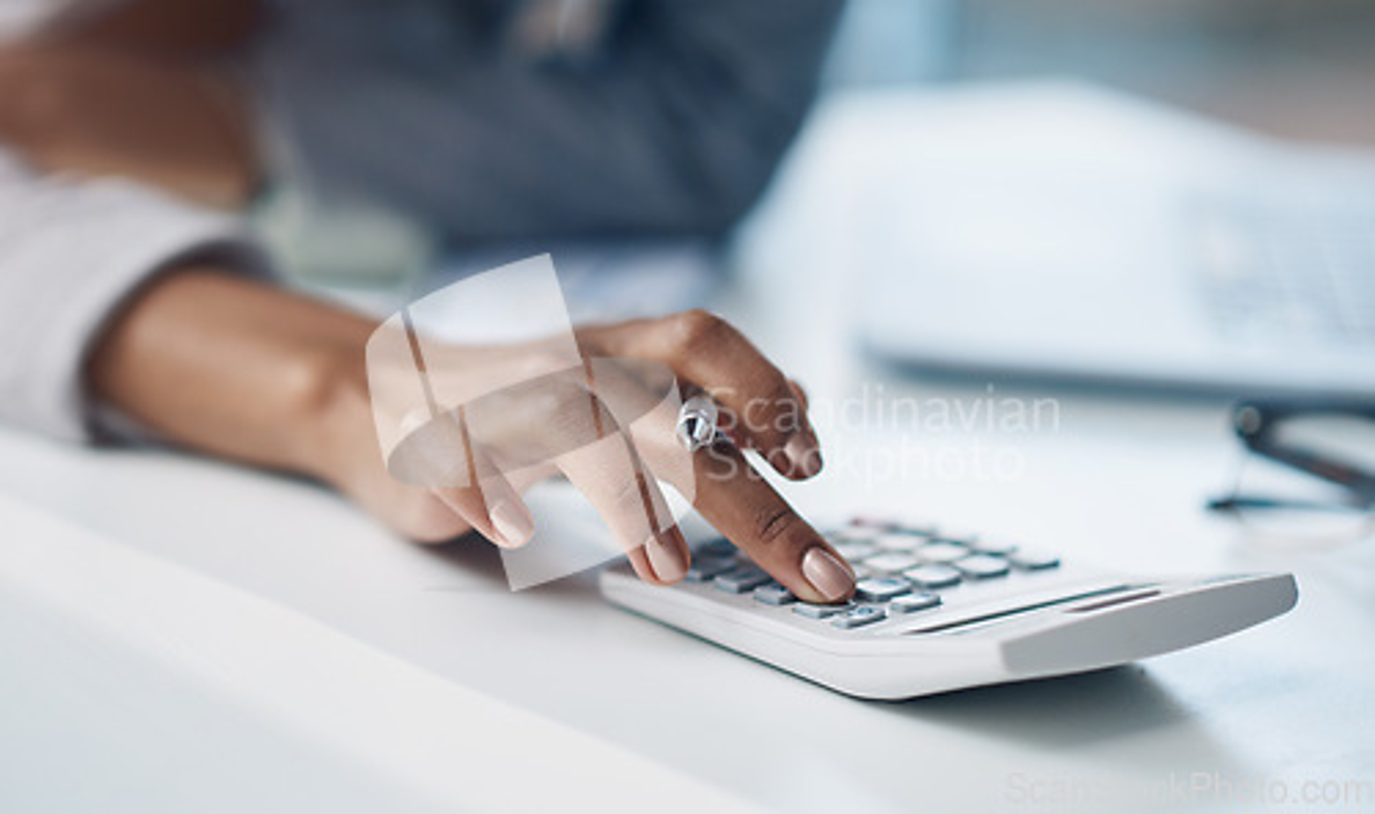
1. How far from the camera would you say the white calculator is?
496 millimetres
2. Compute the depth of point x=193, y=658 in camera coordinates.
497 millimetres
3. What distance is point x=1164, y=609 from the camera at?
483 millimetres
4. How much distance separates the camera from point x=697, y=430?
533 millimetres
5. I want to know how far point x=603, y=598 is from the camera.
548 millimetres
